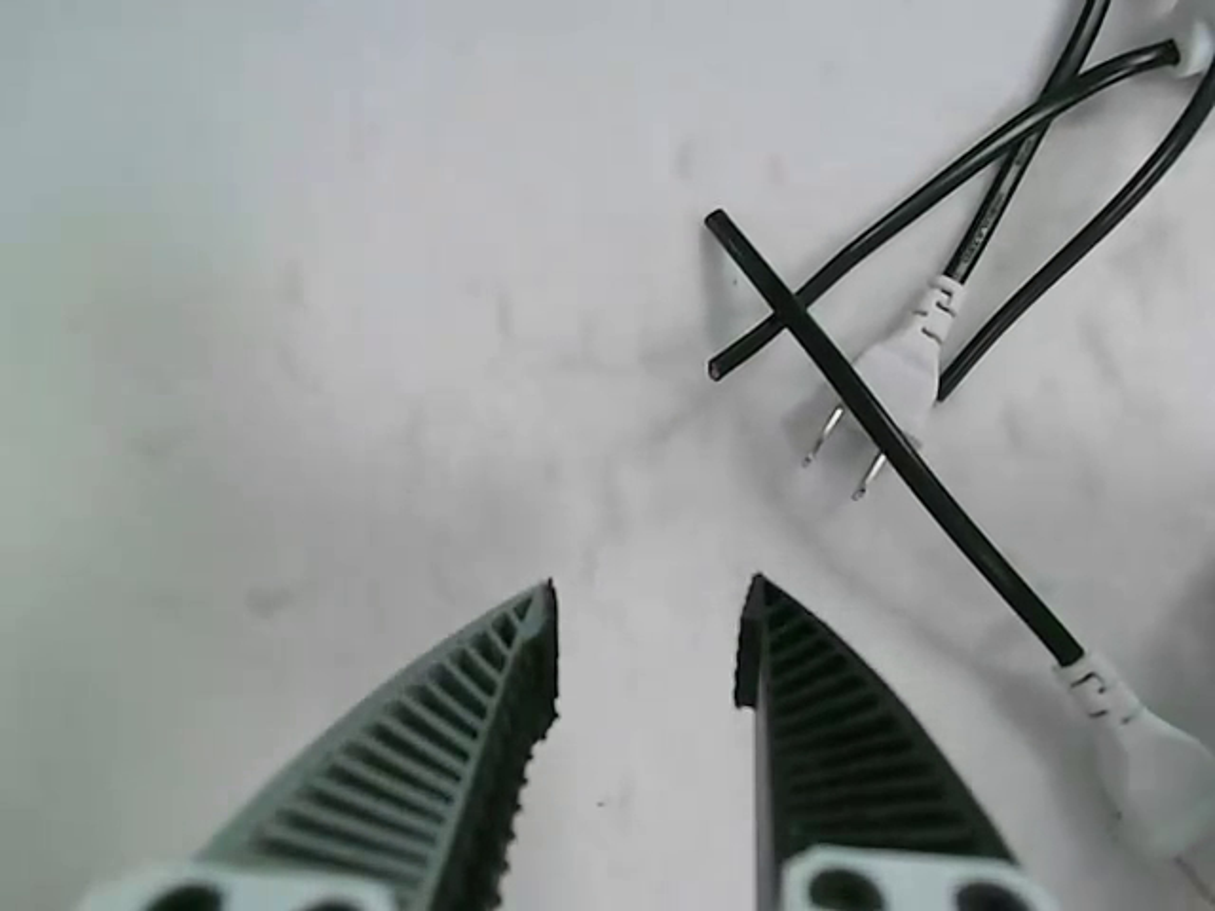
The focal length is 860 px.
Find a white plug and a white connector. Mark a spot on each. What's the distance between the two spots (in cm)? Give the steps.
White plug: pixel (1158, 773), depth: about 16.0 cm
White connector: pixel (900, 369), depth: about 16.9 cm
Offset in the image plane: about 8.8 cm
Depth offset = 16.9 - 16.0 = 0.9 cm
Distance = sqrt(offset in the image plane^2 + depth offset^2) = sqrt(8.8^2 + 0.9^2) = 8.8 cm
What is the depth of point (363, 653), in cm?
18.0
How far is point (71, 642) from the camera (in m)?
0.19
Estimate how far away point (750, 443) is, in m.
0.17
